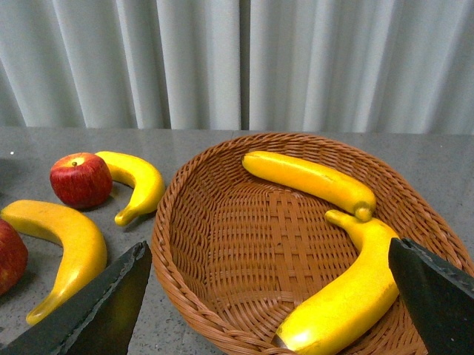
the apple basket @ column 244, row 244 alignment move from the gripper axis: Left by 0.1 centimeters and down by 14.5 centimeters.
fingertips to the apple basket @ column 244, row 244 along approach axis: 16.1 centimeters.
